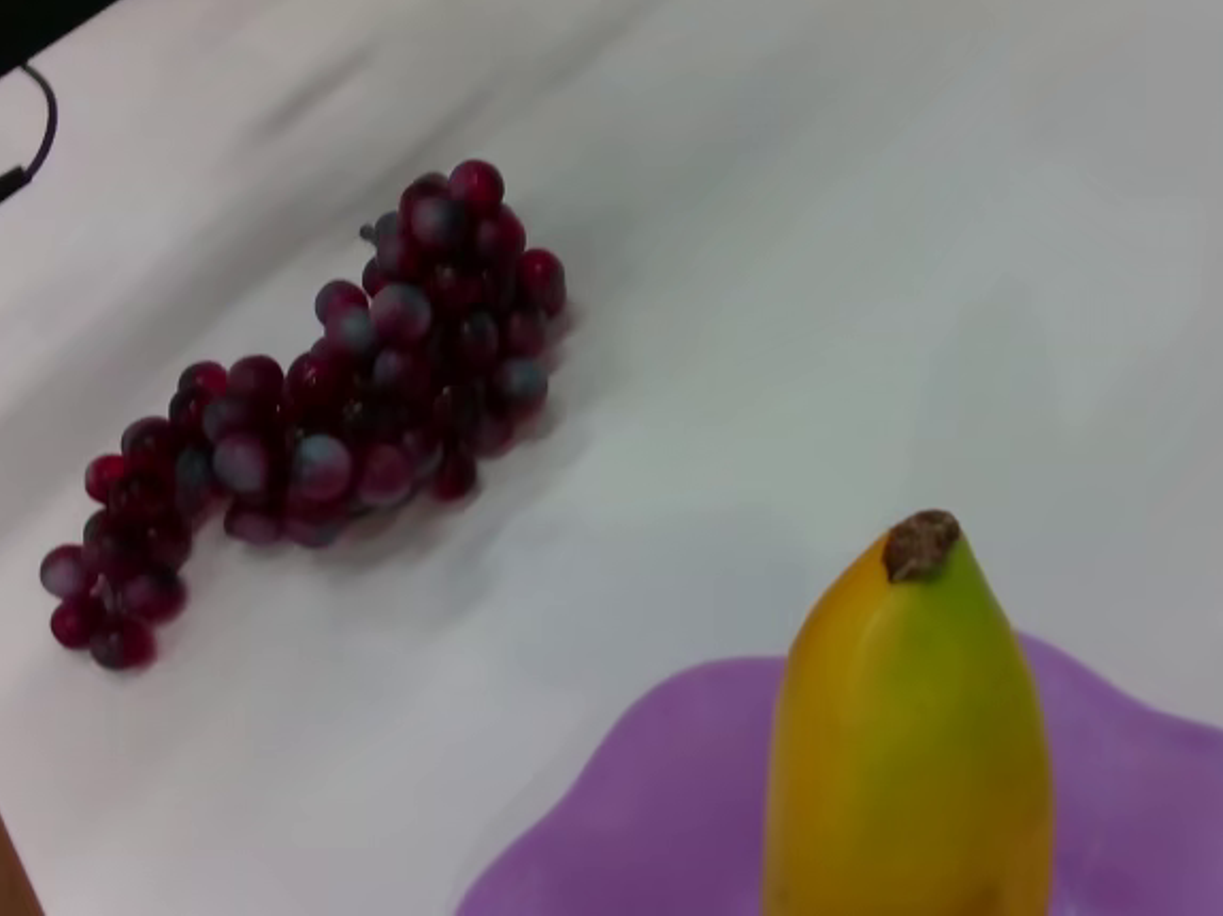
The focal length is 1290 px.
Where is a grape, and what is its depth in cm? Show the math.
Pixel: (322, 416)
Edge pixels: (65, 646), (546, 252)
Size in the image = sqrt((546 - 65)**2 + (646 - 252)**2) = 622 px
Physical size ~ 20.9 cm
Distance = focal length * physical size / size in the image = 1290 * 20.9 / 622 = 43.3 cm
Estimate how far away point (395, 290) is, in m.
0.41
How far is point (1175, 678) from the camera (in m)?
0.34
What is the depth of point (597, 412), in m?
0.45
